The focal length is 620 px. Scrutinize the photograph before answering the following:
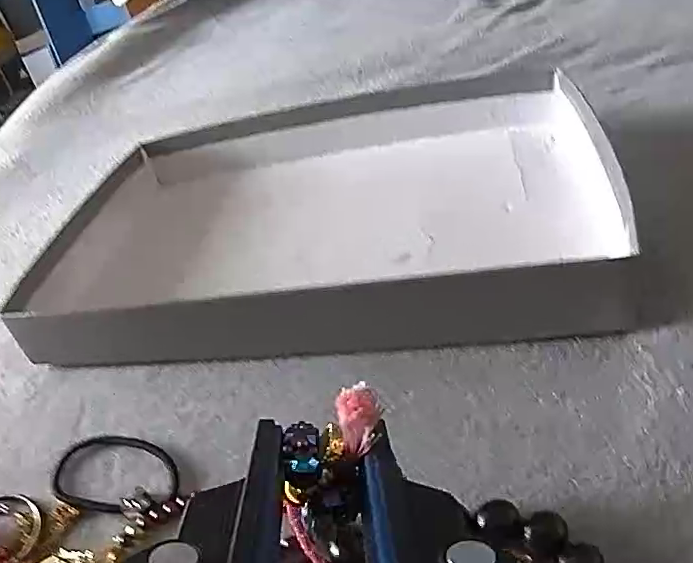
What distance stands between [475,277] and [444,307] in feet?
0.060

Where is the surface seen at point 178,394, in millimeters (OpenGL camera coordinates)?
(-72, -48, -254)

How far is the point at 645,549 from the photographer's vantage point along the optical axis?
0.152 meters

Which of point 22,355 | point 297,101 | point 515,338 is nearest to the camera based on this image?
point 515,338

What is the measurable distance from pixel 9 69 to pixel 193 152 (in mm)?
2064

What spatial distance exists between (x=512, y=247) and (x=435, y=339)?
7.1cm

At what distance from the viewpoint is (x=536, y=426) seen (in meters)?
0.200

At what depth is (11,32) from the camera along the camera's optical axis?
194.2cm

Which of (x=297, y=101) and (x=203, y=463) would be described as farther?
(x=297, y=101)

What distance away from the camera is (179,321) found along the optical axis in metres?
0.248

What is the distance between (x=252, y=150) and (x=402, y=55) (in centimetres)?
21.9

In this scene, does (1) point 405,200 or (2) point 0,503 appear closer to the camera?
(2) point 0,503

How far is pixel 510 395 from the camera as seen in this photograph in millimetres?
213

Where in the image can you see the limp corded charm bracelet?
[329, 488]

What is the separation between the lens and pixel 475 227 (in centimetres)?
29.5

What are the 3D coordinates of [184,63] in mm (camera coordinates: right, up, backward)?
(-200, 274, -718)

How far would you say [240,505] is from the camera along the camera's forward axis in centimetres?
9.4

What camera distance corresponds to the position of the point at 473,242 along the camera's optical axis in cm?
28.6
